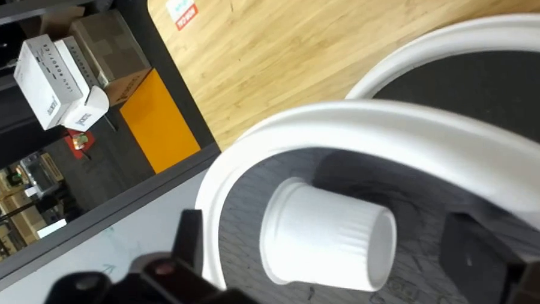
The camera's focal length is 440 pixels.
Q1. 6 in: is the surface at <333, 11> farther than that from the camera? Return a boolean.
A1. true

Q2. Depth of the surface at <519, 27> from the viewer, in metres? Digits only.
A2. 0.274

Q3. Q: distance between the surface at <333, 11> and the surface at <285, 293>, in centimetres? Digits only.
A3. 23.6

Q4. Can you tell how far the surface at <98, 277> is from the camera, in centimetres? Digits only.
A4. 10.7

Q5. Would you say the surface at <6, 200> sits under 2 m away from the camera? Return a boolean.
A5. false

